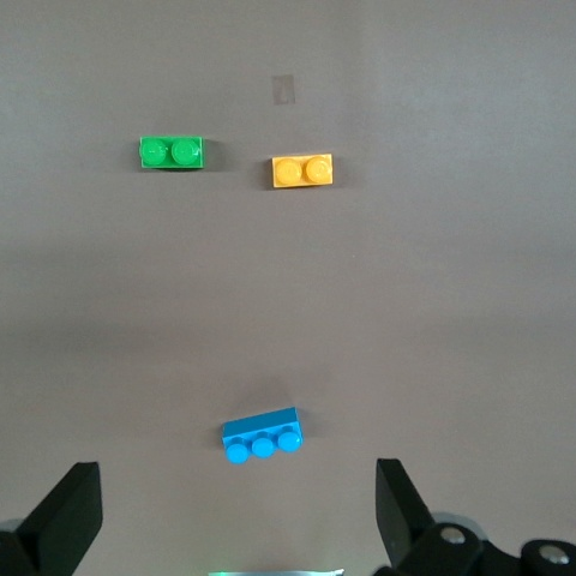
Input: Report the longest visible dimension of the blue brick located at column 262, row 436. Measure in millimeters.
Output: Approx. 96 mm.
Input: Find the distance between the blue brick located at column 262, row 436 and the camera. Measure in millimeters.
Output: Approx. 561 mm.
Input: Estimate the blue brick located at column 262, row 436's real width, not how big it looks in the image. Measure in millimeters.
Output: Approx. 52 mm.
